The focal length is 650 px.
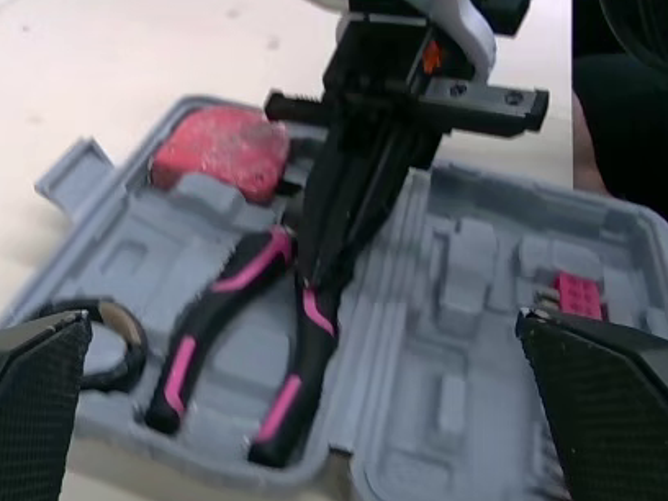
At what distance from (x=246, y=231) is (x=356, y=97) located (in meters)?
0.076

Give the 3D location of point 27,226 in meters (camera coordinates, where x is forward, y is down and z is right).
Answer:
(0.270, -0.011, -0.136)

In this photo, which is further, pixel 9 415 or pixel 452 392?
pixel 452 392

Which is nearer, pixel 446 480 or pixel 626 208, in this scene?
pixel 446 480

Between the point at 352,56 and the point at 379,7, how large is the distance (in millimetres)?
26

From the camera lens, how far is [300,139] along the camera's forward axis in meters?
0.328

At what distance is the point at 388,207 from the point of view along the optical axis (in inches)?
9.95

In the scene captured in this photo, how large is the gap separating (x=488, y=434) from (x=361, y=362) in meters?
0.049

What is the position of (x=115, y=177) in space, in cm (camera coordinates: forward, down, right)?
(26.9, -3.2, -9.5)

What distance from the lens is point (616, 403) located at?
0.079m

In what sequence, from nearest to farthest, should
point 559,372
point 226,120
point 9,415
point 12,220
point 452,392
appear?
point 9,415, point 559,372, point 452,392, point 12,220, point 226,120

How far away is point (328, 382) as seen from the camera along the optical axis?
22.0 cm

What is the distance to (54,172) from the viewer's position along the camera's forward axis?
247mm

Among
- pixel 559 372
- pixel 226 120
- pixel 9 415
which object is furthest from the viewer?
pixel 226 120

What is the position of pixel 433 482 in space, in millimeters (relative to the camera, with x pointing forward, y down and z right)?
(203, 73, 31)

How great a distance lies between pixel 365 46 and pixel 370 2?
29mm

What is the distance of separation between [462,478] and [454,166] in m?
0.164

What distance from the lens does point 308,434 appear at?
0.663 ft

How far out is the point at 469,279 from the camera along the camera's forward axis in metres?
0.267

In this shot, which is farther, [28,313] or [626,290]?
[626,290]

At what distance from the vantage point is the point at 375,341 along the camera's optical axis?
0.768ft

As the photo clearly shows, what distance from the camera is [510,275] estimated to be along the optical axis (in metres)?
0.284

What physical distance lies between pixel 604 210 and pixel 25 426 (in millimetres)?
301
